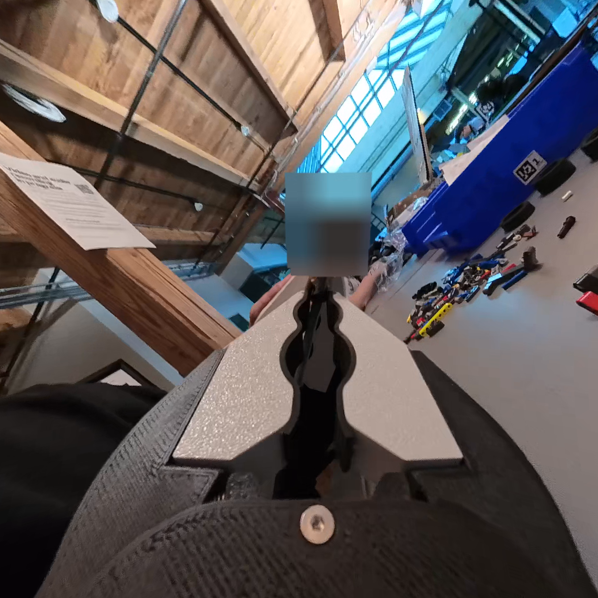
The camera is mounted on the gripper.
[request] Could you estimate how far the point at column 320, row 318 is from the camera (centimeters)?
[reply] 16.2 cm
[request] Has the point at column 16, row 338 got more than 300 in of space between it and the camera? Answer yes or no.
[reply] no
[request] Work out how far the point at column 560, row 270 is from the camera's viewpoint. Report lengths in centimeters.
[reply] 22.9 cm
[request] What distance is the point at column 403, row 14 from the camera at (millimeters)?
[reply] 4628 mm
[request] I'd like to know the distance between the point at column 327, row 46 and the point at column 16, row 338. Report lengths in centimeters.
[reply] 555.1 cm
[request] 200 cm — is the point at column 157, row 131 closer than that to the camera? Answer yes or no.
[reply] no
